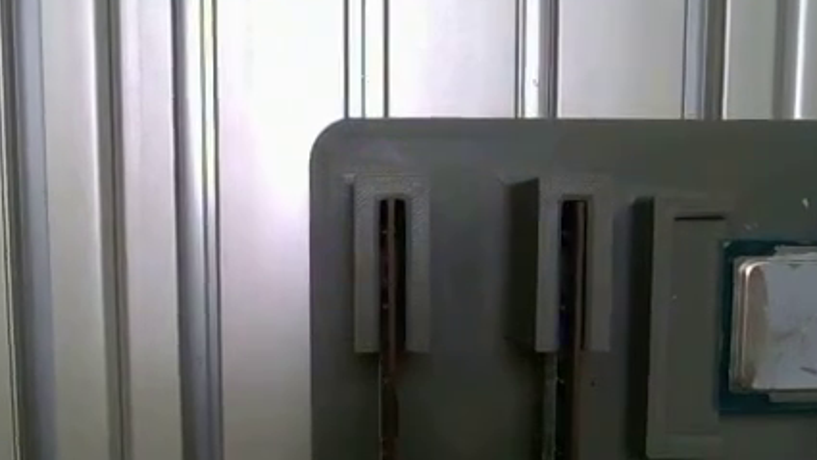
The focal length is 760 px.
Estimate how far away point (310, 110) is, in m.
0.171
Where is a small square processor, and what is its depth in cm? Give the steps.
Position in the image: (802, 303)
Edge pixels: (803, 243), (803, 408)
Size in pixels = 408 - 243 = 165 px
Actual size ≈ 3.6 cm
Distance = focal length · actual size / size in pixels = 760 · 3.6 / 165 = 16.6 cm
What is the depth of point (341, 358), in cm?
16.8
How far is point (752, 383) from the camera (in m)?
0.161
